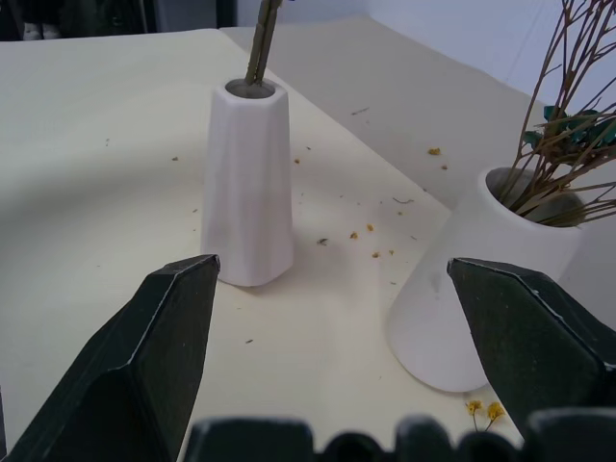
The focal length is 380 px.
Is it the case that the spot at pixel [485, 189] lies farther from the camera than the spot at pixel [43, 207]? no
Which is more close to camera, the spot at pixel [130, 343] or the spot at pixel [230, 167]? Use a full sentence. Between the spot at pixel [130, 343] and the spot at pixel [230, 167], the lens is nearest to the spot at pixel [130, 343].
If I'm looking through this camera, how far away is the spot at pixel [521, 410]? Answer in centimetres. Use a full sentence. The camera is separated from the spot at pixel [521, 410] by 7.6 centimetres.
I want to know how far the spot at pixel [564, 401] is from the camera. Answer in centimetres. Use a full sentence. Seen from the camera, the spot at pixel [564, 401] lies at a depth of 6.5 centimetres.
distance from camera to the spot at pixel [560, 317]? Answer in centimetres. Use a full sentence. The range from the camera to the spot at pixel [560, 317] is 6.7 centimetres.
